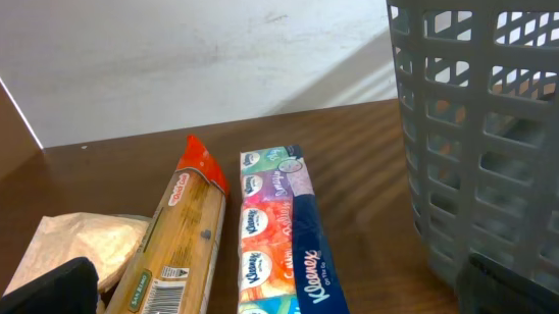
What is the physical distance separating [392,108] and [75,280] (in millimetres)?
557

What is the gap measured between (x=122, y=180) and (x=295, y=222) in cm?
34.3

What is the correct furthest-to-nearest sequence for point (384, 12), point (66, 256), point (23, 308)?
point (384, 12), point (66, 256), point (23, 308)

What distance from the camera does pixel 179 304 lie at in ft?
0.836

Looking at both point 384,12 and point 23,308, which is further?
point 384,12

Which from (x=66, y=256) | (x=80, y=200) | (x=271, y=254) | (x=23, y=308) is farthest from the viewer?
(x=80, y=200)

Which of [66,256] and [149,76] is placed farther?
[149,76]

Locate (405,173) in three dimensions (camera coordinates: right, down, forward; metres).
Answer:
(0.157, 0.021, 0.406)

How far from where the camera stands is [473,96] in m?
0.159

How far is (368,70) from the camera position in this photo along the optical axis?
57.9cm

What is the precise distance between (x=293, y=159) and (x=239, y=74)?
0.281 m

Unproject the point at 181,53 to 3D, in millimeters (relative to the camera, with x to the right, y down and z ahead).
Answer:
(-170, -179, 580)

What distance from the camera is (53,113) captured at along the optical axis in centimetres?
65.0

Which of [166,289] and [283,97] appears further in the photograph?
[283,97]

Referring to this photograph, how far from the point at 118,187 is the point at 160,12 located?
0.947 feet

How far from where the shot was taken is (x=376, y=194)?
1.256 ft

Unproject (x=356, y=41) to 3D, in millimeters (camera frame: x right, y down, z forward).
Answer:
(131, -196, 555)

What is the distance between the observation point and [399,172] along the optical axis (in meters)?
0.410

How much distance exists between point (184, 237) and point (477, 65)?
0.268 meters

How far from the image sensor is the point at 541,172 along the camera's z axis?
0.152 m

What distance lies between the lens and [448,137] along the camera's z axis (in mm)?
184

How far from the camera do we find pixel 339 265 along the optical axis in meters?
0.307

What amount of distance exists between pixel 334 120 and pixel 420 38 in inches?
15.78
